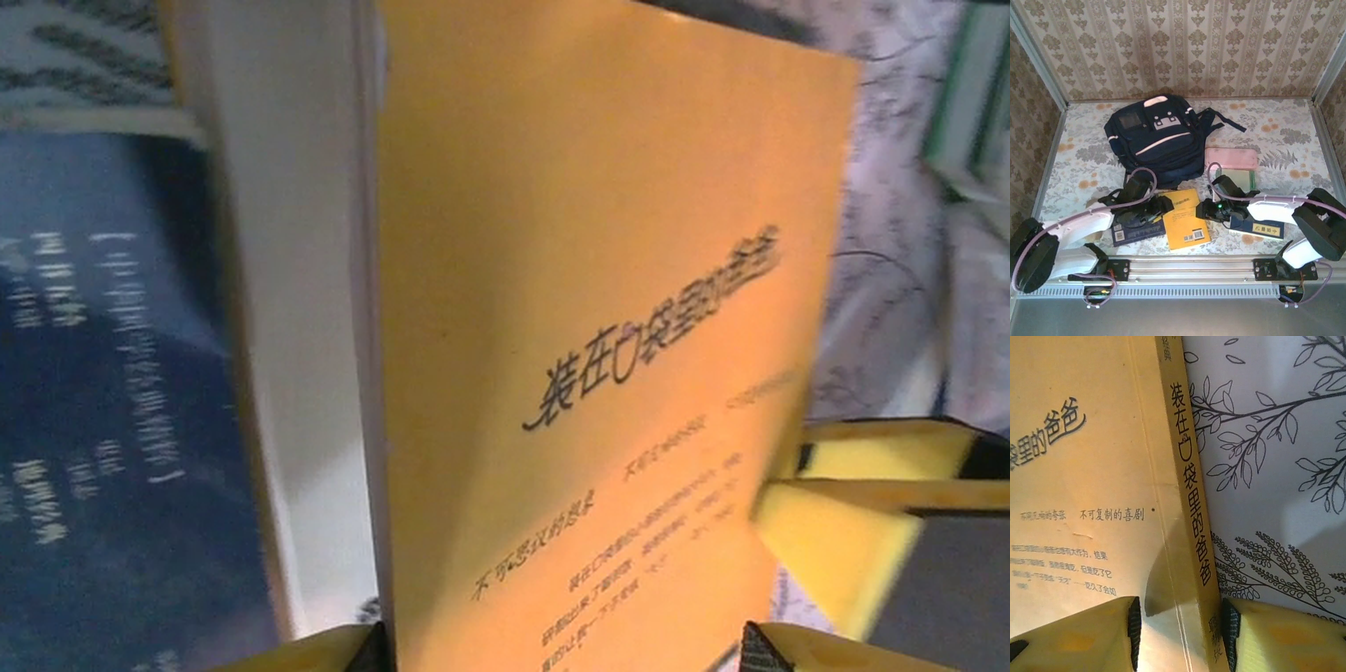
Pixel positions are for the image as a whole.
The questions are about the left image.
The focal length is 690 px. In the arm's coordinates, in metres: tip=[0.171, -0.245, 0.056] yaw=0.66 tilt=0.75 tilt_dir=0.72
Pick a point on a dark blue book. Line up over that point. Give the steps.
Dark blue book: at (90, 421)
Going straight down, the gripper lands at: (490, 595)
Offset right in the image ≈ -0.040 m
Offset up in the image ≈ 0.035 m
Image right, in the arm's axes = (cos(yaw), sin(yaw)) = (cos(0.66), sin(0.66)) = (0.790, 0.613)
Image up, in the arm's axes = (-sin(yaw), cos(yaw)) = (-0.613, 0.790)
Move = offset right × image right + offset up × image up = -0.040 × (0.790, 0.613) + 0.035 × (-0.613, 0.790) = (-0.053, 0.003) m
New position = tip + move = (0.171, -0.245) + (-0.053, 0.003) = (0.118, -0.242) m
Distance to move = √((-0.053)² + 0.003²) = 0.053 m
Lined up already (within 0.02 m)? 0.053 ≥ 0.02, so no
